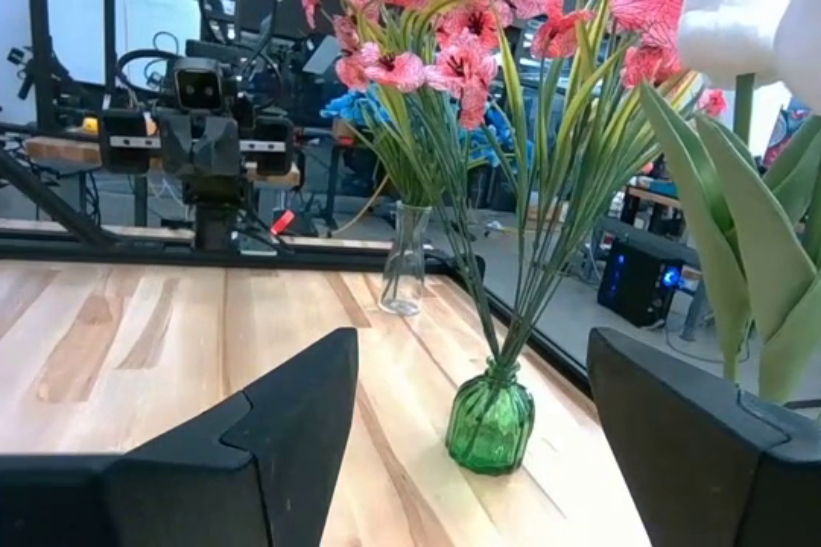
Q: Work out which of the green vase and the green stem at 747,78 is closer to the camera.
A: green stem
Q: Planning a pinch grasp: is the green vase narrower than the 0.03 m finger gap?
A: no
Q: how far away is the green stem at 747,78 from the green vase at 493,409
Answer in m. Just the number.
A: 0.289
